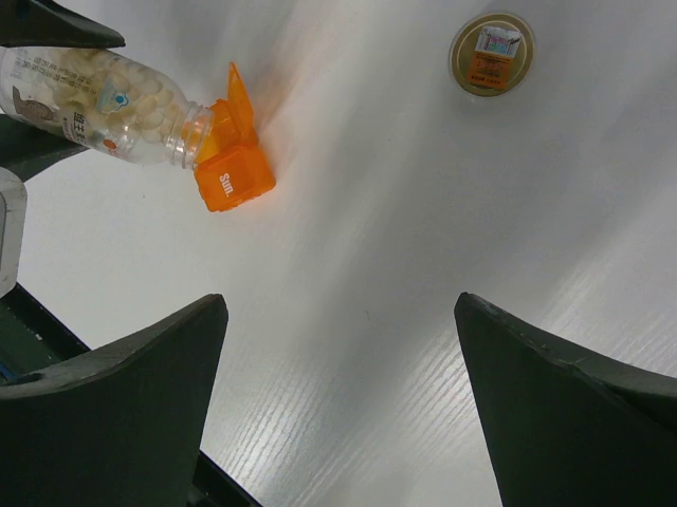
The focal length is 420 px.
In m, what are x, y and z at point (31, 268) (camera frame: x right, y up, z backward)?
(-0.271, -0.011, -0.355)

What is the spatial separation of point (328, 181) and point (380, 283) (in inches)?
2.66

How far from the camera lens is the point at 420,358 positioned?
0.242m

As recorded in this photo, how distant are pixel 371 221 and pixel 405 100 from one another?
6.8cm

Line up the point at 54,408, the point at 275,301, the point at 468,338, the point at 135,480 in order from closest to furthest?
the point at 54,408 → the point at 135,480 → the point at 468,338 → the point at 275,301

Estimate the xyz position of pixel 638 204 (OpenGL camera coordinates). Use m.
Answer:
(0.138, 0.024, -0.191)

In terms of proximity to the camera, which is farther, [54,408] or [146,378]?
[146,378]

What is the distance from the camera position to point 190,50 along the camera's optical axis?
0.264 m

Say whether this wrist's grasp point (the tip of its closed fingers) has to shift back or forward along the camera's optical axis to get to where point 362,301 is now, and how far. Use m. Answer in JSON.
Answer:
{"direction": "forward", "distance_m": 0.100}

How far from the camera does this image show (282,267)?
265 mm

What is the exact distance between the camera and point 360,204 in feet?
0.787

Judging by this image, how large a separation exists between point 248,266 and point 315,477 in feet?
0.502

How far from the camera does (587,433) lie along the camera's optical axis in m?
0.070

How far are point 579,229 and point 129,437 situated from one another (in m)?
0.205

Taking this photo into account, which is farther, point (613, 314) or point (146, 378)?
point (613, 314)

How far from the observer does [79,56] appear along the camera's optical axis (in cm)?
20.3

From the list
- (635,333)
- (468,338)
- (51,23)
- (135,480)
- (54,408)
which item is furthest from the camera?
(635,333)

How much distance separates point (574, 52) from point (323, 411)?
0.807 feet

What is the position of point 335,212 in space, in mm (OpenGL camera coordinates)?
(-4, 26, -246)

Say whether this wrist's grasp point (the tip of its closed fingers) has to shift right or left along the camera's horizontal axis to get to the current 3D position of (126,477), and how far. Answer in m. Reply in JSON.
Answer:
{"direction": "left", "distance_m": 0.043}

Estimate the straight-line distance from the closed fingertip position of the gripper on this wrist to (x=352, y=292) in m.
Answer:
0.101

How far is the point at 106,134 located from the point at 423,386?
0.222 meters

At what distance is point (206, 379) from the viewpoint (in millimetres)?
129

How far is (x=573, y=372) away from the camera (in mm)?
79

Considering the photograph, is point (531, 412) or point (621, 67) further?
point (621, 67)

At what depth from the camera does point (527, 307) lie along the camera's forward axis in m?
0.216

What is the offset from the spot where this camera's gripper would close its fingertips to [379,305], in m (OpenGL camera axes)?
(0.022, -0.013, -0.097)
